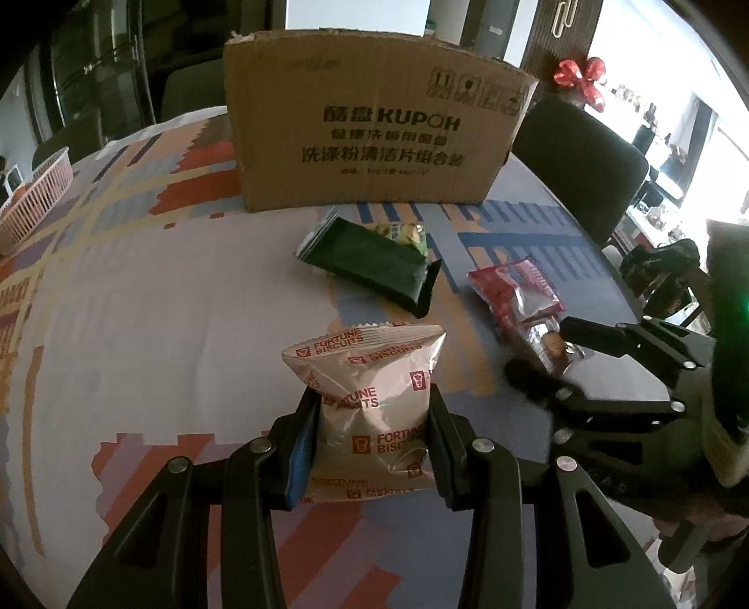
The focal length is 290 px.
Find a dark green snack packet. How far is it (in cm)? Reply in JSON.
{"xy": [363, 256], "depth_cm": 18.2}
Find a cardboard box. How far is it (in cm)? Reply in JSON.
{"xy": [336, 115], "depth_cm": 16.2}
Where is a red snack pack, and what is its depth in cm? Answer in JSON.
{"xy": [518, 294], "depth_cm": 18.6}
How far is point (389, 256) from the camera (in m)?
0.188
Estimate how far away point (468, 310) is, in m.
0.193
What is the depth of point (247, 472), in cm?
6.4
